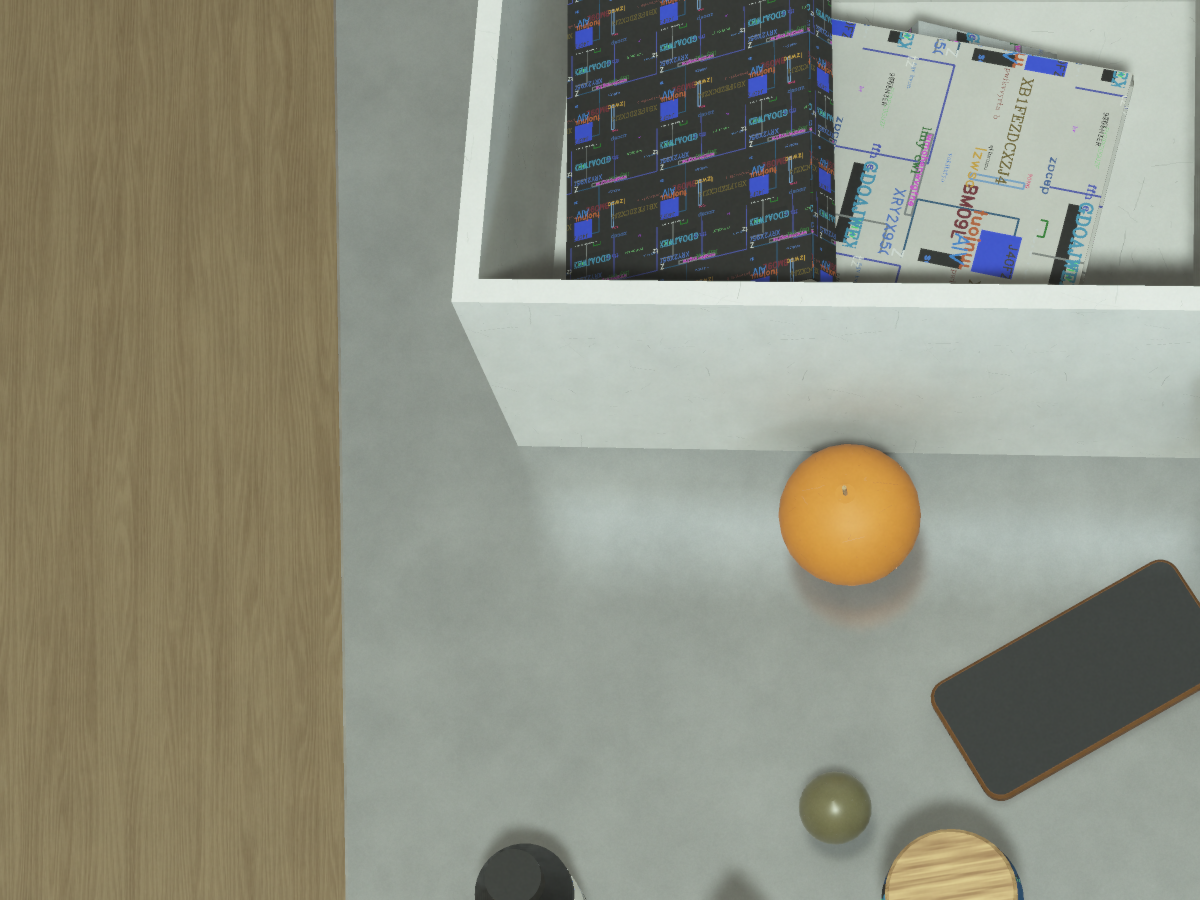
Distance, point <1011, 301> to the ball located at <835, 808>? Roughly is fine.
1 foot
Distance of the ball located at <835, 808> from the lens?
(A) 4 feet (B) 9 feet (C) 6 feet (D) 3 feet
(C)
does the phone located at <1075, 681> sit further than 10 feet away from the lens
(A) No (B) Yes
(A)
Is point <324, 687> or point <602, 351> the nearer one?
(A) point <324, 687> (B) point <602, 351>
(B)
